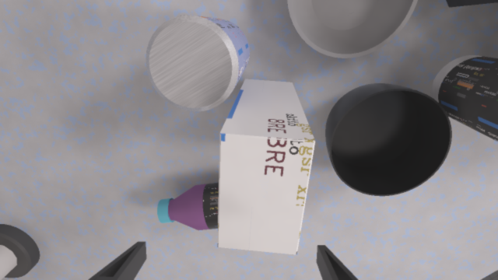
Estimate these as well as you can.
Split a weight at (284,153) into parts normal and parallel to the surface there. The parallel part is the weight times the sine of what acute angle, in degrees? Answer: 0°.
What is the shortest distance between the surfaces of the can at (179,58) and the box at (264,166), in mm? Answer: 7 mm.
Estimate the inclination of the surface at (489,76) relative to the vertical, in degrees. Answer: 0°.
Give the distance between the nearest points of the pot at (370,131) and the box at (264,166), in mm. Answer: 39 mm.
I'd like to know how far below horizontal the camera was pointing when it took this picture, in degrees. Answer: 68°.
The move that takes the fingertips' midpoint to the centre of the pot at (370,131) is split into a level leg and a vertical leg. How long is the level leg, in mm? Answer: 136 mm.
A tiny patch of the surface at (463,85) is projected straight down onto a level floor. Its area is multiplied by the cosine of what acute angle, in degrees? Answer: 90°.
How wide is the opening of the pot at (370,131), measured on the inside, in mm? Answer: 111 mm.
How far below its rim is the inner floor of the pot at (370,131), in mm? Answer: 53 mm.
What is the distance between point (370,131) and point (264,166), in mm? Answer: 213 mm.
